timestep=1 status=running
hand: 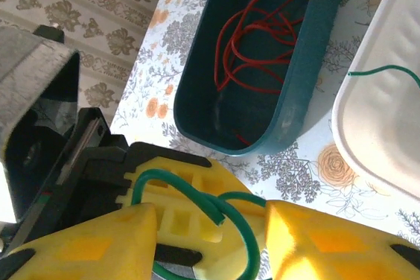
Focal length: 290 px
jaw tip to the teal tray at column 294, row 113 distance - 20.2 centimeters
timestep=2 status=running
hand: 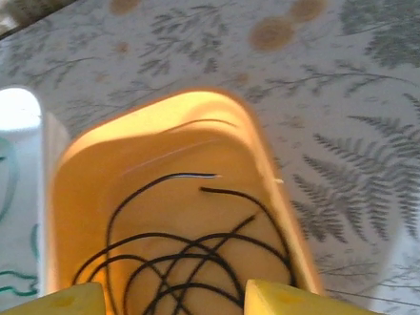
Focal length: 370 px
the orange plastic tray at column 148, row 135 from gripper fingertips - 22.0 centimeters
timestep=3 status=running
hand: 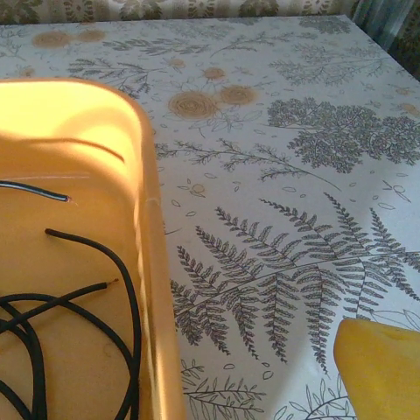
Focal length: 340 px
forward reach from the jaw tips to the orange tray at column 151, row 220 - 3.6 centimeters
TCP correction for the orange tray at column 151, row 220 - left by 0.4 centimeters / up by 1.8 centimeters
